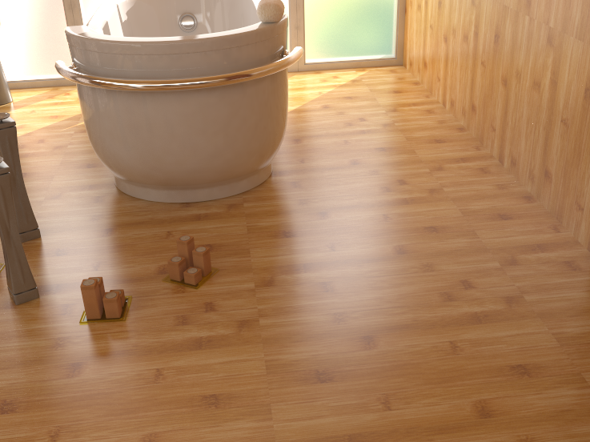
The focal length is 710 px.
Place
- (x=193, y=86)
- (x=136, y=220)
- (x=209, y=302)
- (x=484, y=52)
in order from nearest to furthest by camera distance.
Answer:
(x=209, y=302)
(x=193, y=86)
(x=136, y=220)
(x=484, y=52)

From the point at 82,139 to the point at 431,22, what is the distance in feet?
6.67

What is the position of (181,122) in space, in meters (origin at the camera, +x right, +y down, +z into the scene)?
(-0.42, -0.36, 2.61)

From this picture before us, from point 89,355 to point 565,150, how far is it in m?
1.79

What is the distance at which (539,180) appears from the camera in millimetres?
2828

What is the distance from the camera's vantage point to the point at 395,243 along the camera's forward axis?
2567mm

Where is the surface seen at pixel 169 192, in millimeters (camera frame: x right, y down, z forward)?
(-514, -116, 2898)

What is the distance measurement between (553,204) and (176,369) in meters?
1.59

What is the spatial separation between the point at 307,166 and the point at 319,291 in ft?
3.46

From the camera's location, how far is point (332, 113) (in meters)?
3.89

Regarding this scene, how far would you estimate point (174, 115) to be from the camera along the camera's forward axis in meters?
2.59

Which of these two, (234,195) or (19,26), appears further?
(19,26)

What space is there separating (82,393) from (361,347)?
2.54 feet

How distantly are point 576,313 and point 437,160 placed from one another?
4.11 ft

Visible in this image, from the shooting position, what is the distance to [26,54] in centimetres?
446

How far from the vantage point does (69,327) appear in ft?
7.04

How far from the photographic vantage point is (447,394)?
1835 millimetres

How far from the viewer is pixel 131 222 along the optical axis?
2.77 metres

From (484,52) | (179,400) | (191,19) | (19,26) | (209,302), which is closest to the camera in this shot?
(179,400)

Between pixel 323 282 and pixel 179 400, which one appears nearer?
pixel 179 400

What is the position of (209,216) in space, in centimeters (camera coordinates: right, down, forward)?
(-34, -2, 280)

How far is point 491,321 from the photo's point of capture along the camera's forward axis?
2119 millimetres
